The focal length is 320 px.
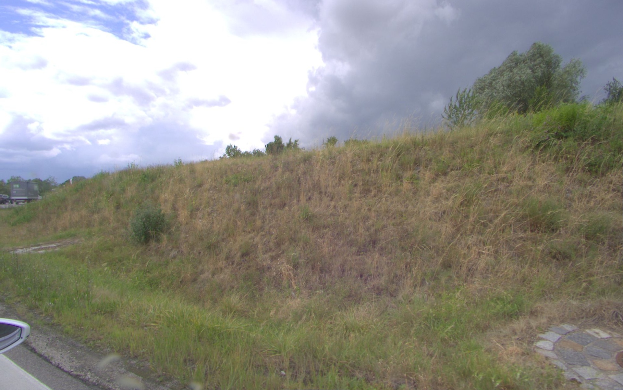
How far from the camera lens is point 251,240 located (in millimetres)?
7845

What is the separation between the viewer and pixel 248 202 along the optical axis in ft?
32.0

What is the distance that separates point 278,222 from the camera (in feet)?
26.9

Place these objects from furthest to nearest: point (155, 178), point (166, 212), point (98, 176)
point (98, 176) → point (155, 178) → point (166, 212)

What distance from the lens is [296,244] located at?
23.9 feet

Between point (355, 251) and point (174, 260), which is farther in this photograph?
point (174, 260)

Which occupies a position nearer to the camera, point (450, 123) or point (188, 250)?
point (188, 250)

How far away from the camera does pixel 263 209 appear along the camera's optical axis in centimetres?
906

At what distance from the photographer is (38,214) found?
19.8m

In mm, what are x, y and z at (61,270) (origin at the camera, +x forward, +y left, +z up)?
(6891, 5416, -1450)

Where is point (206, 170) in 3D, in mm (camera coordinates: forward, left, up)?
(13566, 4494, 1236)

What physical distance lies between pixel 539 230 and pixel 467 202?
137 cm

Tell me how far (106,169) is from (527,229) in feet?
75.3

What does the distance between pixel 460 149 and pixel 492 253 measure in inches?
149

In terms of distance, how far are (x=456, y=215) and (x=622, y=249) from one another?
2403 mm

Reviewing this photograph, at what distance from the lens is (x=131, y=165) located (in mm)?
17800

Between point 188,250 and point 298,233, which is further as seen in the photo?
point 188,250

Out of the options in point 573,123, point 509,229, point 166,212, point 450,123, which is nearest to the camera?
point 509,229

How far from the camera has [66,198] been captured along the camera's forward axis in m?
20.4

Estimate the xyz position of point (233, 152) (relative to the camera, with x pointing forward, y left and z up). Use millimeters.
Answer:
(70802, 17368, 10231)

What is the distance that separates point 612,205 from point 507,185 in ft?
5.63

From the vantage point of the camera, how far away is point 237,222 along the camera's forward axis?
8903 mm

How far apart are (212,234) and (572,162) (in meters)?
8.57
